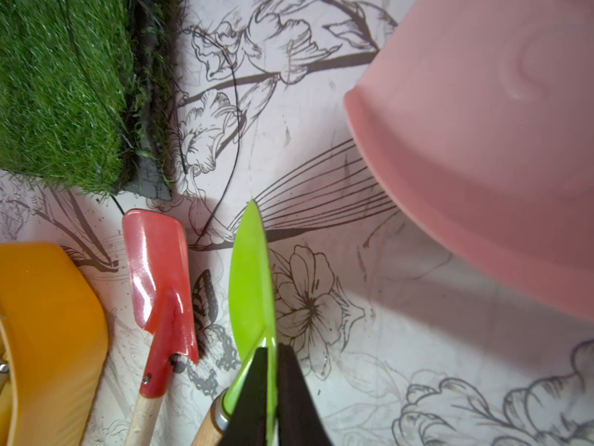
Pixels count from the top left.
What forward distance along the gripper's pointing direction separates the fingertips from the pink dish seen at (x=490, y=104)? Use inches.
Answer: 1.2
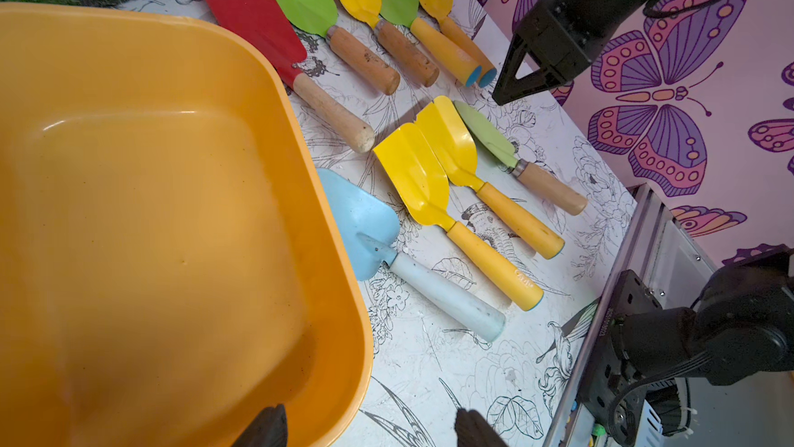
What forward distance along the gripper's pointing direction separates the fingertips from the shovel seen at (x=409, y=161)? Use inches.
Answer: 8.8
